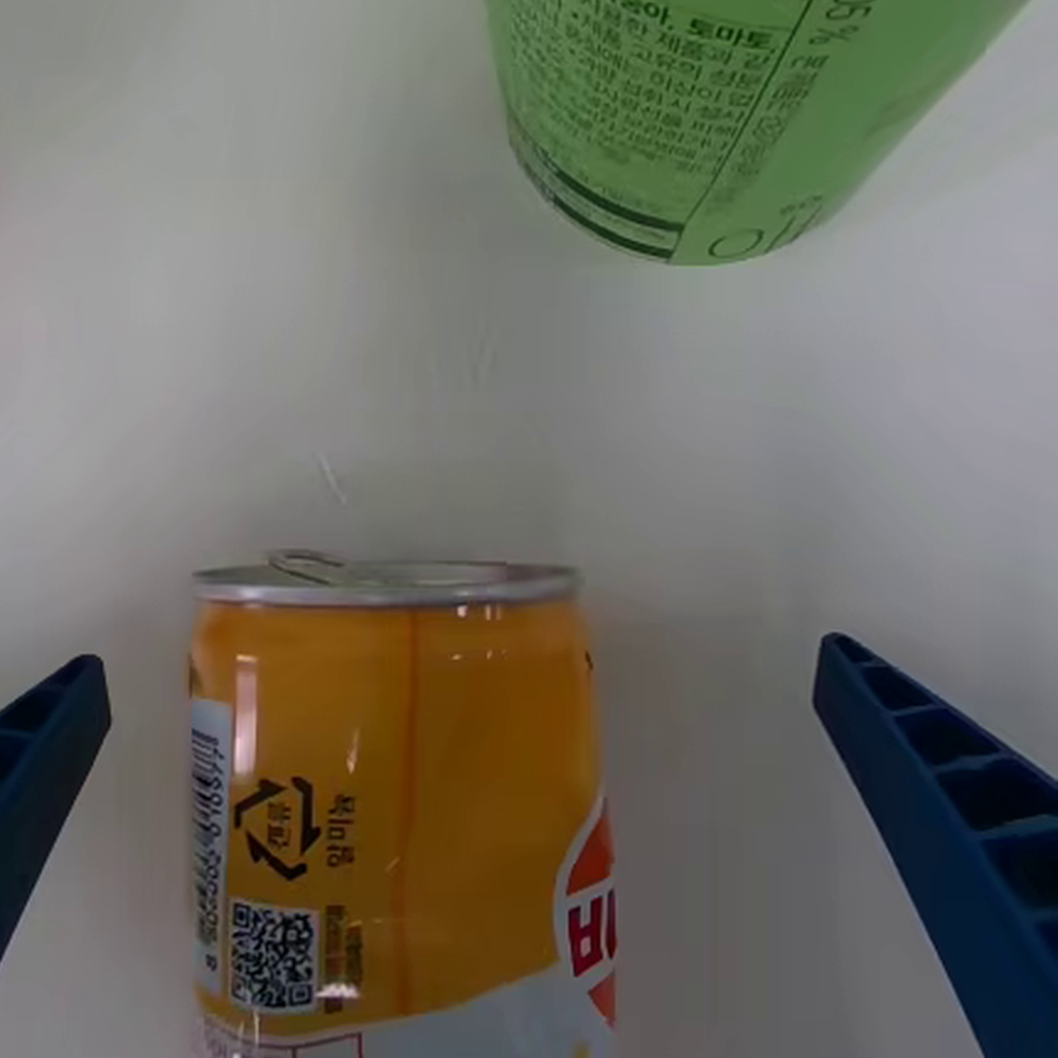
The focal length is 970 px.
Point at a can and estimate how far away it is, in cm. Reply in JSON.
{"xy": [397, 837], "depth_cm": 10.2}
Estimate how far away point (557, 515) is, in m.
0.156
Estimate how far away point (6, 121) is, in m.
0.174
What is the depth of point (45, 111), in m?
0.173
